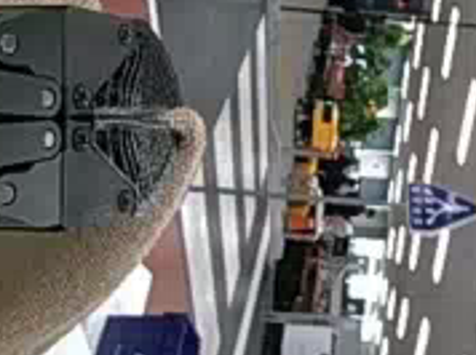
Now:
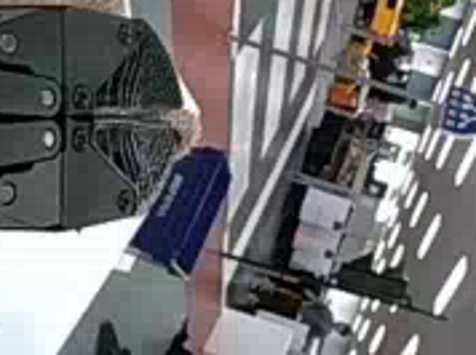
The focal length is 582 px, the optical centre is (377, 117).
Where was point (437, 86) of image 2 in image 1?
[389, 188]
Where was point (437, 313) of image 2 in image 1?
out of view
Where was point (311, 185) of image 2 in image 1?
[287, 321]
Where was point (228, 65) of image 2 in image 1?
[174, 217]
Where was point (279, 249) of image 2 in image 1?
out of view
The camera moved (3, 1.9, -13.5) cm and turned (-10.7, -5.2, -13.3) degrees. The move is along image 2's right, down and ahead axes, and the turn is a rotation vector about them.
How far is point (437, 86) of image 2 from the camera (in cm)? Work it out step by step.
Match in image 1: (389, 188)
Lens distortion: small
With the camera's turn undone = (389, 188) rotated by (10.7, 5.2, 13.3) degrees = (437, 87)
Parallax in y = 87 - 86 = 1 px, too small to triangulate
Depth ≈ 1243.9 cm
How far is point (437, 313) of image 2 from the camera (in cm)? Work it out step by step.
Match in image 1: out of view, so can't triangulate
Depth ≈ 758.5 cm
